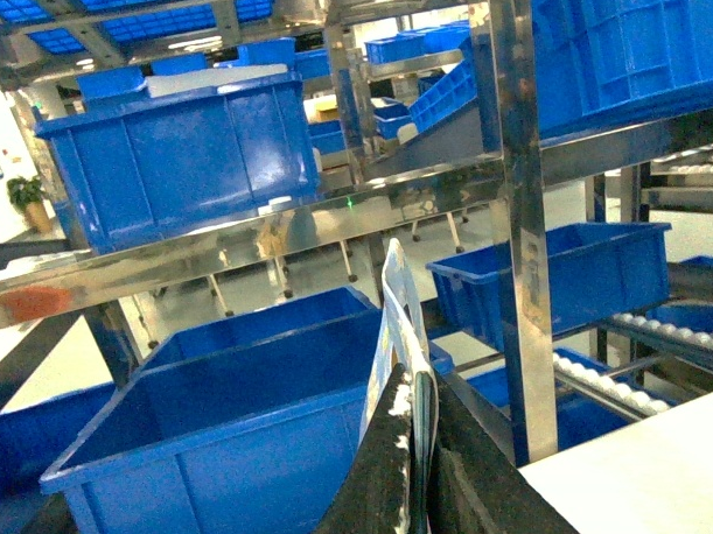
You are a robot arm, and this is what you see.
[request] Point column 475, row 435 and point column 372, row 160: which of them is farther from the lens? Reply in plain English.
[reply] It would be point column 372, row 160.
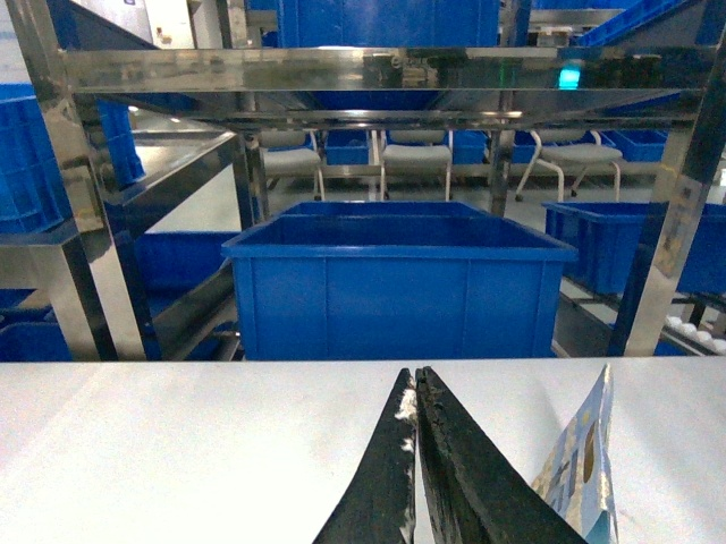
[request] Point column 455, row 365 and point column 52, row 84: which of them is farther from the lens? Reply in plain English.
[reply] It would be point column 455, row 365.
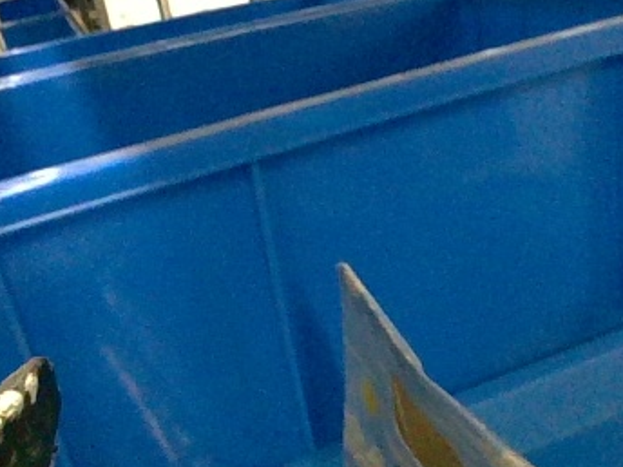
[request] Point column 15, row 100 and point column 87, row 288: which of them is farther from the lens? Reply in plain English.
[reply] It would be point column 15, row 100.
